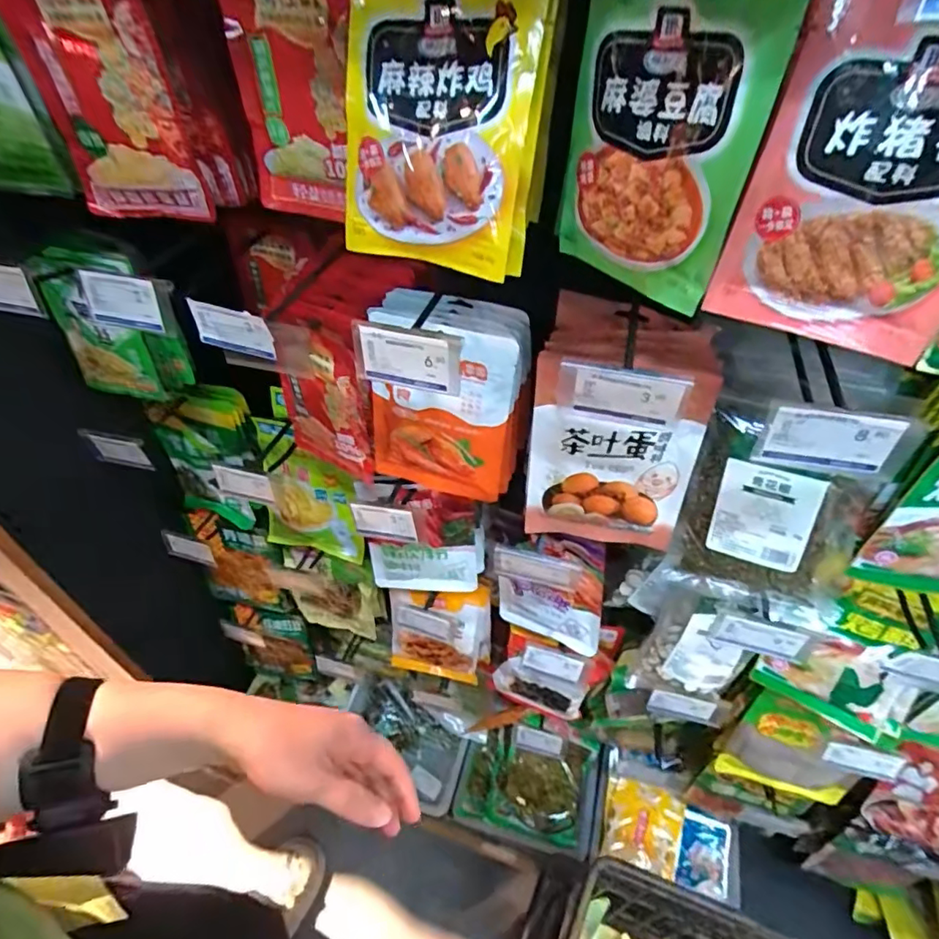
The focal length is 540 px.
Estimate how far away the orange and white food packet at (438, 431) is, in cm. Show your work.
Edges: (372, 421), (526, 421)
Actual size ≈ 13.7 cm
Apparent size = 526 - 372 = 154 px
Distance = focal length × actual size / apparent size = 540 × 13.7 / 154 = 48.0 cm
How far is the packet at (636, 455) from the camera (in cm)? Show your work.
Edges: (529, 442), (696, 462)
Actual size ≈ 13.8 cm
Apparent size = √((696 - 529)² + (462 - 442)²) = 168 px
Distance = focal length × actual size / apparent size = 540 × 13.8 / 168 = 44.4 cm
